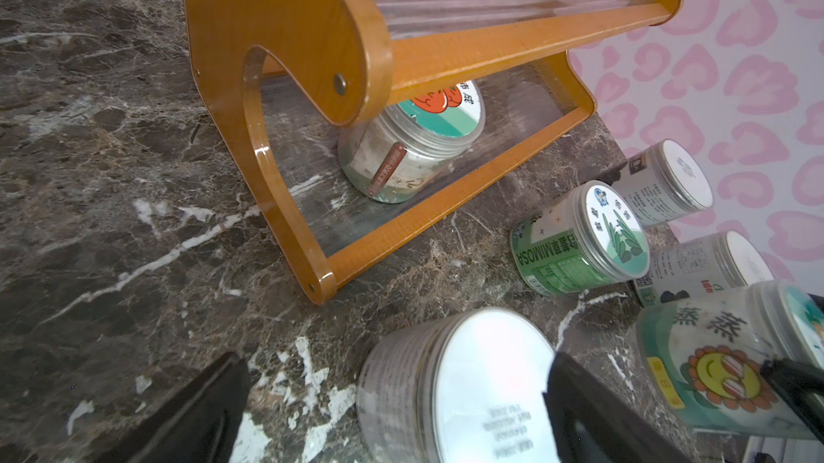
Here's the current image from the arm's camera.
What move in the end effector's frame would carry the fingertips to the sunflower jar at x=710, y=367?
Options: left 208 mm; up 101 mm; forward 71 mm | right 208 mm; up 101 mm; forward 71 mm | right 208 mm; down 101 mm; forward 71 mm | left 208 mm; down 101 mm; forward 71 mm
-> right 208 mm; down 101 mm; forward 71 mm
